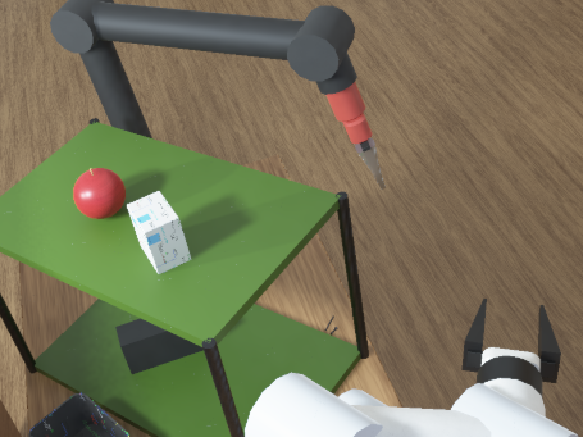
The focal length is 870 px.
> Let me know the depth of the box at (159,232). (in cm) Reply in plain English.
The distance between the lens and the box at (159,232) is 107cm.
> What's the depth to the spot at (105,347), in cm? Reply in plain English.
The range from the camera to the spot at (105,347) is 145cm.
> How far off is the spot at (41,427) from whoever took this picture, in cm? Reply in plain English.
The spot at (41,427) sits 128cm from the camera.
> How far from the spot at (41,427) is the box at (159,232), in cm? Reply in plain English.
As the crow flies, the box at (159,232) to the spot at (41,427) is 42cm.
